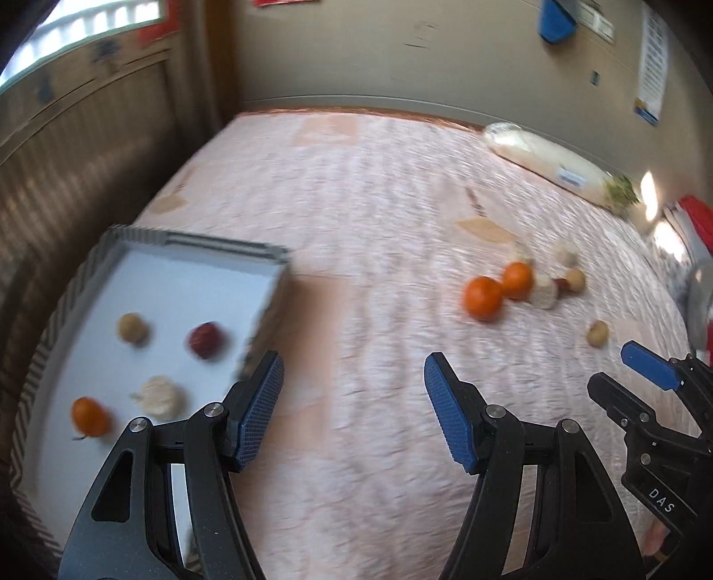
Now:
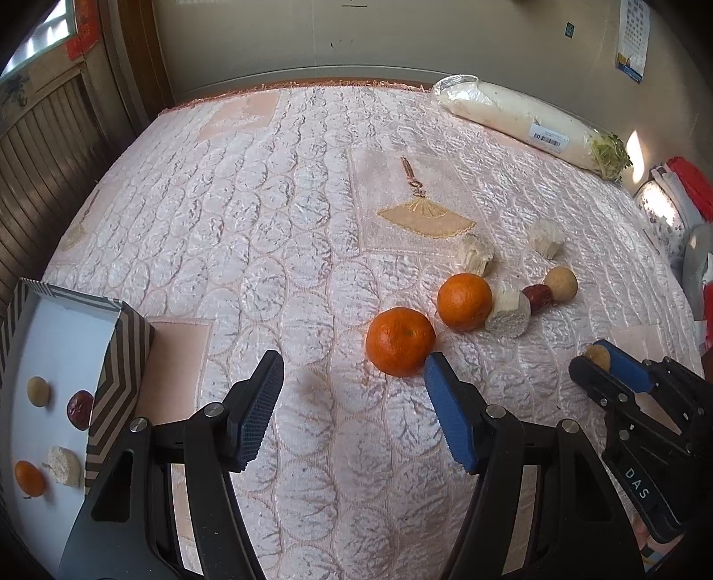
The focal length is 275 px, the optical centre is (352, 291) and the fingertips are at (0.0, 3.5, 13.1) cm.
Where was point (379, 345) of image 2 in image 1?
[472, 296]
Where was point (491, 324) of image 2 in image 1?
[533, 296]
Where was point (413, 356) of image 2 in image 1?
[493, 304]
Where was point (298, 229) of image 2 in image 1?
[403, 225]
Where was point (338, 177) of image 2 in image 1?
[424, 194]
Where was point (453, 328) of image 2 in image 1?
[510, 296]
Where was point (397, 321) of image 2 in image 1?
[483, 282]
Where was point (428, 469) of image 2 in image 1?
[501, 382]
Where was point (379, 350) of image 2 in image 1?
[472, 299]
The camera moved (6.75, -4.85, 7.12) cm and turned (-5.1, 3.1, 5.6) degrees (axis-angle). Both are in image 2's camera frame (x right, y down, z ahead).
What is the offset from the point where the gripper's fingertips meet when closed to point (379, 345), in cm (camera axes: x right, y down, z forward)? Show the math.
In image 1: (472, 296)
Lens distortion: small
Without the rotation = (472, 296) rotated by (5.1, -3.1, -5.6) degrees = (454, 261)
Parallax in y = 261 - 345 = -84 px
Pixels from centre = 261 - 291 = -30 px
Depth = (focal length · move down - pixels from centre · move ahead) / parallax = (275 · (-4.85) - (-30) · 7.12) / (-84) = (-1333.75 - (-213.6)) / (-84) = -1120.15 / (-84) = 13.3 cm
Right of the camera = (x - centre x) · depth / focal length = (379 - 352) · 13.3 / 275 = 1.3 cm
Down from the camera = (y - centre y) · depth / focal length = (345 - 291) · 13.3 / 275 = 2.6 cm
From the fingertips = (right, down, depth) - fingertips = (1.3, 2.6, 13.3) - (0.0, 3.5, 13.1) = (1.3, -0.9, 0.2) cm
Between the fingers? yes
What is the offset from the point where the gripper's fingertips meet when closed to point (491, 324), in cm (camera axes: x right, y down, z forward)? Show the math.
In image 1: (533, 296)
Lens distortion: too large to triangulate
Depth ≈ 14.3 cm
Right of the camera ≈ 8.0 cm
Down from the camera ≈ 1.9 cm
From the fingertips = (right, down, depth) - fingertips = (8.0, 1.9, 14.3) - (0.0, 3.5, 13.1) = (8.0, -1.6, 1.2) cm
Between the fingers? no
